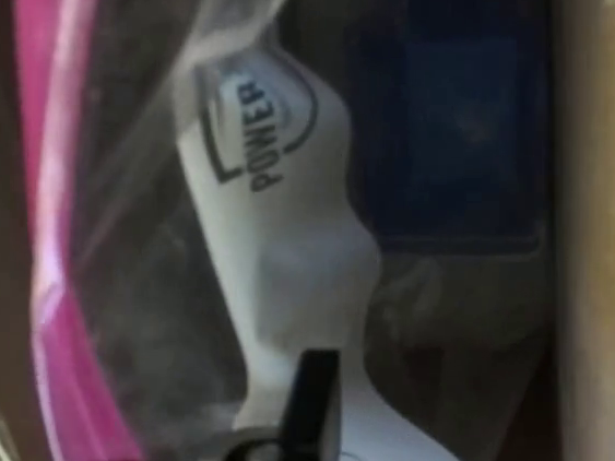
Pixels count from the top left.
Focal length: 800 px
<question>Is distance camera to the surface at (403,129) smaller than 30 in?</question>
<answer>Yes.</answer>
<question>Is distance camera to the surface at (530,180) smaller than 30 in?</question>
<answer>Yes.</answer>
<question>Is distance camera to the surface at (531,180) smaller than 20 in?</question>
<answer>Yes.</answer>
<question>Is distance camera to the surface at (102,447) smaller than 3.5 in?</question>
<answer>No.</answer>
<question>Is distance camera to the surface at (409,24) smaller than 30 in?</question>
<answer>Yes.</answer>
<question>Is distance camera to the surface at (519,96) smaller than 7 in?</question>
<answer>No.</answer>
